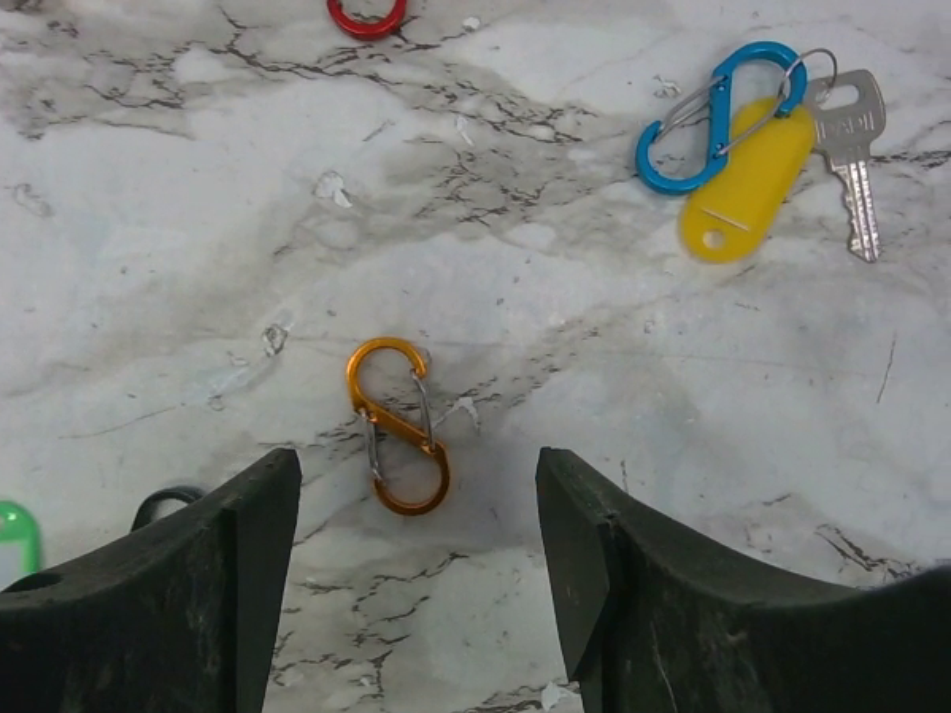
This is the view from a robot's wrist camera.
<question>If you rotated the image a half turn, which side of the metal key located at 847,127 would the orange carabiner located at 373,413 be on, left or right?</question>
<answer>right</answer>
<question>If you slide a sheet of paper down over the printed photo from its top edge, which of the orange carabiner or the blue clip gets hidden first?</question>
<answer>the blue clip</answer>
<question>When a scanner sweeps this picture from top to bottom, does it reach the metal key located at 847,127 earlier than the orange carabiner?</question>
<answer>yes</answer>
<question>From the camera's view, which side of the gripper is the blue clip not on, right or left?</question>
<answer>left</answer>
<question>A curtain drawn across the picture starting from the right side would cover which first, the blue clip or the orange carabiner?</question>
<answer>the blue clip</answer>
